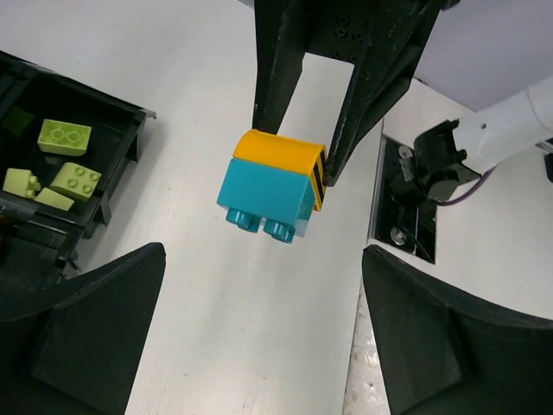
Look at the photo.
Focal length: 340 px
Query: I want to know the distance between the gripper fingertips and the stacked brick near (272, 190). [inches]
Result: It's 1.5 inches.
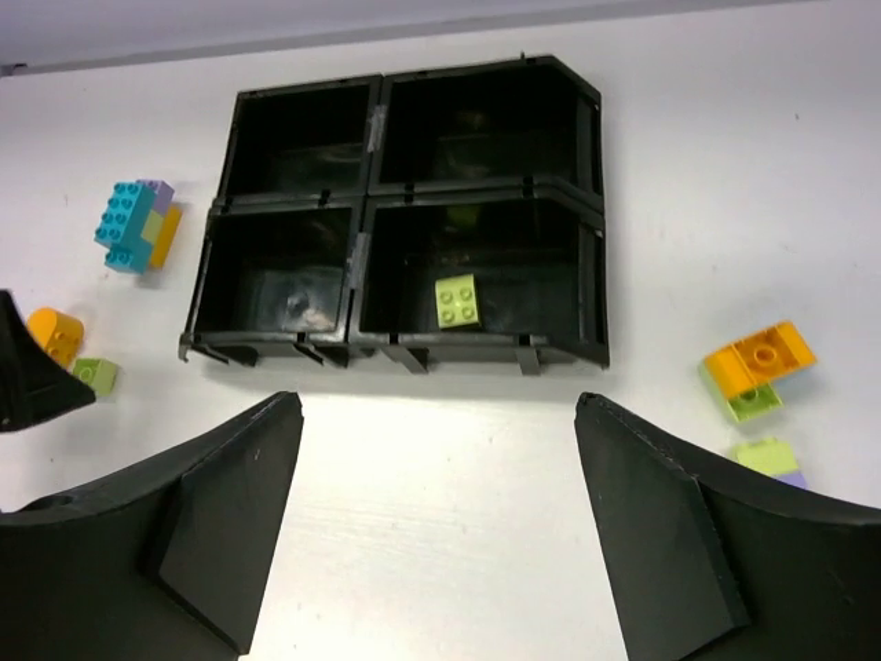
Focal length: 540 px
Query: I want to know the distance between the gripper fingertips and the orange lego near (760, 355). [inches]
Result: It's 11.8 inches.
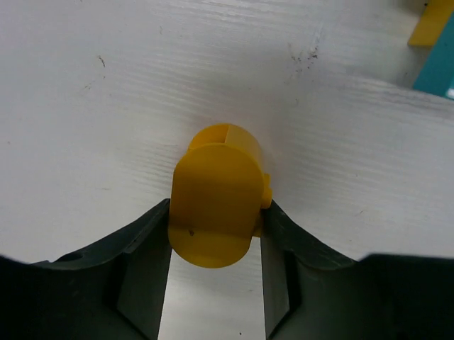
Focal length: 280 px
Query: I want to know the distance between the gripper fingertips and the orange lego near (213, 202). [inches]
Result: It's 1.3 inches.
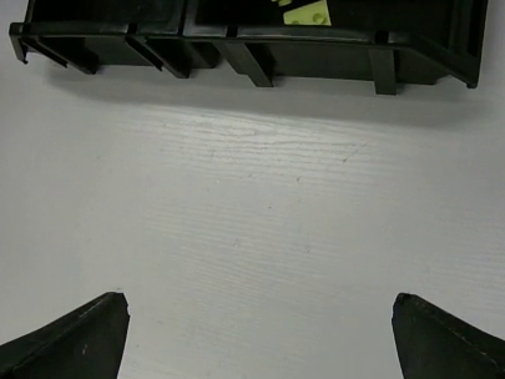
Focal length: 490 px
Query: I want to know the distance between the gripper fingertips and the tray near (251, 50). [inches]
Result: It's 8.2 inches.
